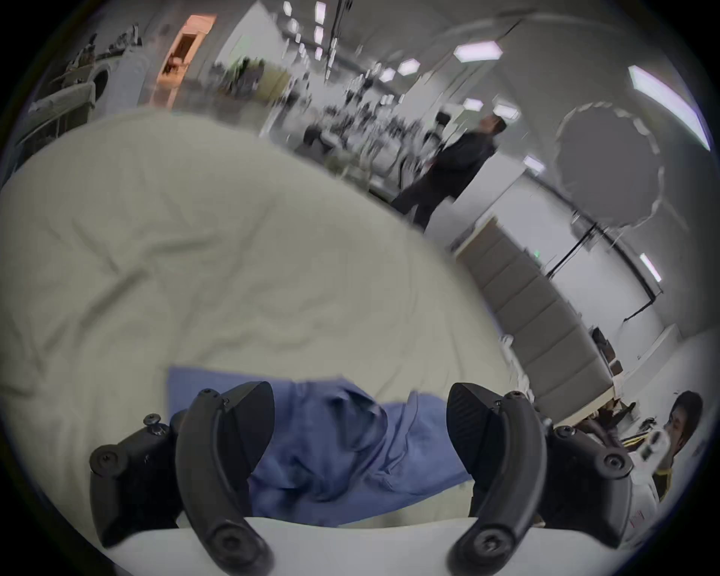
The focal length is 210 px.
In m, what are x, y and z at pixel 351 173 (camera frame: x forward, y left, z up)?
(1.299, 0.062, 0.775)

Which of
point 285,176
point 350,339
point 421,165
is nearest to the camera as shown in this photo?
point 350,339

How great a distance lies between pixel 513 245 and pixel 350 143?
458.0 cm

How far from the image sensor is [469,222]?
252.1 centimetres

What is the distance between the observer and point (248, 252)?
0.289 m

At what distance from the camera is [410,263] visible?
683 millimetres

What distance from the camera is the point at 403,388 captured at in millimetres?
305

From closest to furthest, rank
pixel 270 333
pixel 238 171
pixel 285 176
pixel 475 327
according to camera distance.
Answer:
pixel 270 333 < pixel 238 171 < pixel 285 176 < pixel 475 327

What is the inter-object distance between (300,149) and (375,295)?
3.514m

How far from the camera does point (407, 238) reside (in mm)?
876

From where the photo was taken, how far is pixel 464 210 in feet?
8.706

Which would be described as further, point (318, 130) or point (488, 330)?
point (318, 130)

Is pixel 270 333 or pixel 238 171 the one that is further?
pixel 238 171

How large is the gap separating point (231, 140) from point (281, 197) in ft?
1.293

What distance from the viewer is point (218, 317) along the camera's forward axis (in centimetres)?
20.1

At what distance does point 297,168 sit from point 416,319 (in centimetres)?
64.5

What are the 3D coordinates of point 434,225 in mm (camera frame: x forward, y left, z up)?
(3105, -1155, 990)

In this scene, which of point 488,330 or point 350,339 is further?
point 488,330

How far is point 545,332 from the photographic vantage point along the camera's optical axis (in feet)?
2.257

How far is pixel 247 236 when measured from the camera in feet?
1.008

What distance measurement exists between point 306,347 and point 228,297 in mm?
113

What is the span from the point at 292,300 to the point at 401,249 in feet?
1.684

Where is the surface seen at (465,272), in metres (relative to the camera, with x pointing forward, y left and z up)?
(1.180, -0.629, 0.102)
